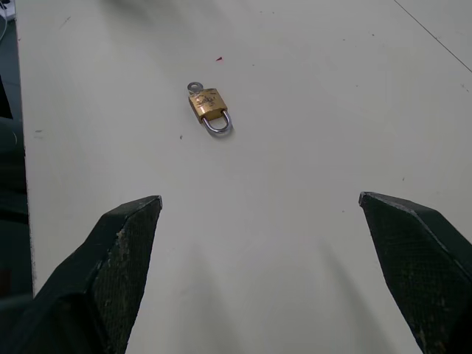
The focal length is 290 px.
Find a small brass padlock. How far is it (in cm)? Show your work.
Position in the image: (207, 103)
Edges: (195, 114), (223, 100)
Size in pixels = √((223 − 195)² + (114 − 100)²) = 31 px
Physical size ≈ 2.5 cm
Depth = focal length × physical size ÷ size in pixels = 290 × 2.5 ÷ 31 = 23.4 cm
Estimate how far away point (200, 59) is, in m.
0.254
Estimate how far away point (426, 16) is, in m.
0.305
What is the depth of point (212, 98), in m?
0.223
